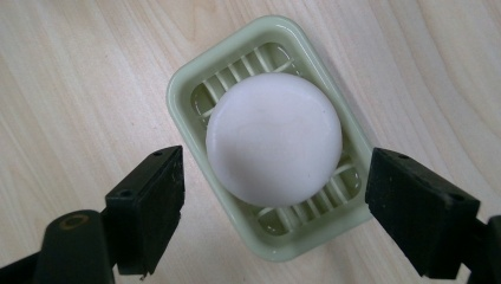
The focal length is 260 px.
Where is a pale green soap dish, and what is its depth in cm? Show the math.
Position in the image: (268, 47)
Edge pixels: (220, 43), (331, 237)
Size in the image = sqrt((331 - 220)**2 + (237 - 43)**2) = 224 px
Actual size ~ 12.0 cm
Distance = focal length * actual size / size in the image = 260 * 12.0 / 224 = 13.9 cm
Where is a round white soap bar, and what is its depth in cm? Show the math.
Position in the image: (273, 141)
Edge pixels: (207, 140), (340, 140)
Size in the image = 340 - 207 = 133 px
Actual size ~ 6.2 cm
Distance = focal length * actual size / size in the image = 260 * 6.2 / 133 = 12.1 cm
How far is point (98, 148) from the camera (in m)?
0.18
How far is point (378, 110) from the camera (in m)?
0.16
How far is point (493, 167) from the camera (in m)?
0.16
